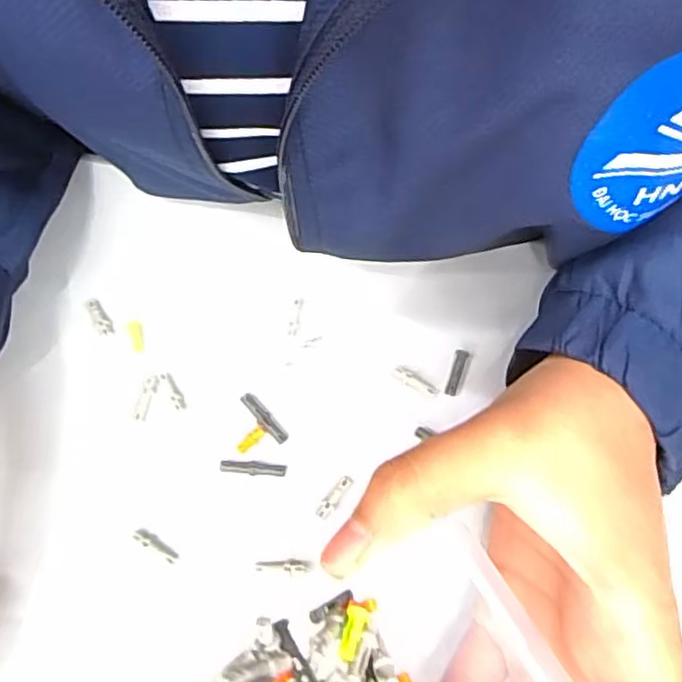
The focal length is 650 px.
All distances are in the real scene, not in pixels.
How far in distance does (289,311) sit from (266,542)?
94 millimetres

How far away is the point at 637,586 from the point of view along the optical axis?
0.525 feet

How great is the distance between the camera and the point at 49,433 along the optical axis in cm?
25.6

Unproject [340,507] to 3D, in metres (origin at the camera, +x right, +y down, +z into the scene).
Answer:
(0.000, 0.062, 0.242)

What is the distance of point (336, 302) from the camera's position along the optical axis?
277 millimetres

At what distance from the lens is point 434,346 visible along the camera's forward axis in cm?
27.1

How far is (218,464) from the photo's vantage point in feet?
0.810

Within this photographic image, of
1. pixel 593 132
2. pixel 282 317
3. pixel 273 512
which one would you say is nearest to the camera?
pixel 593 132

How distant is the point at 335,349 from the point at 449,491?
0.381 feet

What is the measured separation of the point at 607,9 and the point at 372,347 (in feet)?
0.517

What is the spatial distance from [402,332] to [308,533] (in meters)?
0.090

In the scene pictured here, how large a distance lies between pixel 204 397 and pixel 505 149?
0.149m

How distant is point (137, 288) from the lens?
0.276m

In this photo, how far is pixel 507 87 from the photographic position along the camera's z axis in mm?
152

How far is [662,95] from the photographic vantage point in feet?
0.500

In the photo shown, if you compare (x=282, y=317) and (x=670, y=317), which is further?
(x=282, y=317)

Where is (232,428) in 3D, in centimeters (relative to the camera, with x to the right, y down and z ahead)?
(-4.2, 3.4, 25.3)

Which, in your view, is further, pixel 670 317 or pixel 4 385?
pixel 4 385

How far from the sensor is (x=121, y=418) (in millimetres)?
256

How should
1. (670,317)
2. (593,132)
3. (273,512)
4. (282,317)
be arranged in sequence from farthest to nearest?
(282,317)
(273,512)
(670,317)
(593,132)

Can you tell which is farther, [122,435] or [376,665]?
[122,435]

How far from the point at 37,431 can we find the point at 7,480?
21 millimetres

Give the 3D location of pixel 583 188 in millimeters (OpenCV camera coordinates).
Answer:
(66, -41, 177)
